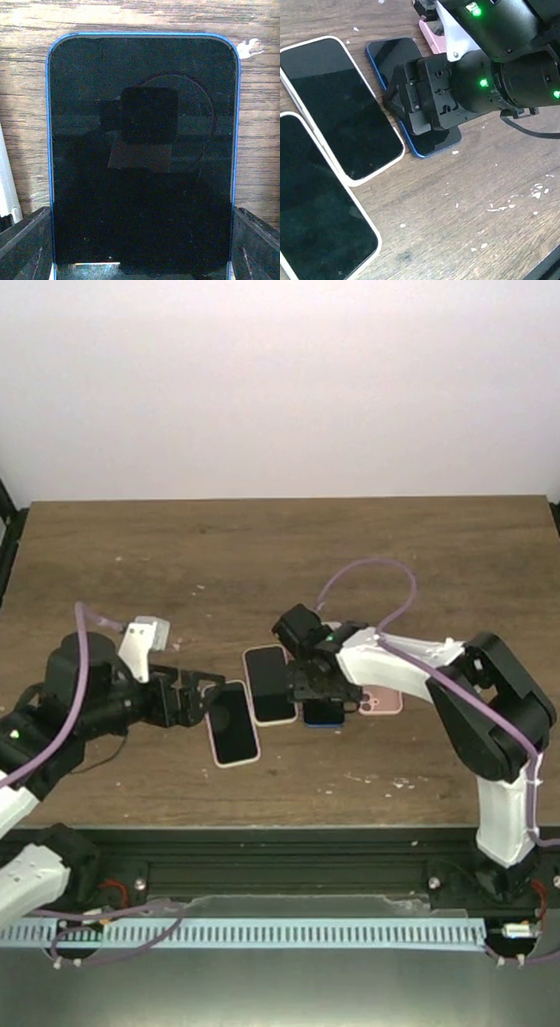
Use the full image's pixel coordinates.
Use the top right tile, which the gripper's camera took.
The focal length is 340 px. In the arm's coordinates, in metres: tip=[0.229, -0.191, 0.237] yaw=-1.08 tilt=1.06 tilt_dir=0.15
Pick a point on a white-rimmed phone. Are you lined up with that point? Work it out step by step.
White-rimmed phone: at (336, 107)
Spot straight below the gripper: (292, 261)
Offset right in the image ≈ 0.017 m
Offset up in the image ≈ 0.137 m
Image right, in the arm's axes = (cos(yaw), sin(yaw)) = (cos(-1.08), sin(-1.08)) = (0.471, -0.882)
Image up, in the arm's axes = (-sin(yaw), cos(yaw)) = (0.882, 0.471)
Move = offset right * image right + offset up * image up = 0.017 * (0.471, -0.882) + 0.137 * (0.882, 0.471) = (0.129, 0.050) m
Target = tip + move = (0.229, -0.191) + (0.129, 0.050) = (0.358, -0.141) m
Length of the move = sqrt(0.129^2 + 0.050^2) = 0.138 m
Lined up (within 0.02 m)? 0.138 >= 0.02, so no
